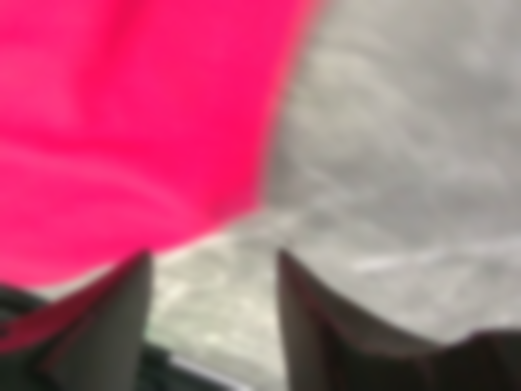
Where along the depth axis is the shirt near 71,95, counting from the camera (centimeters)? 15.9
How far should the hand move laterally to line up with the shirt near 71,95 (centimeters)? 5.5 to the left
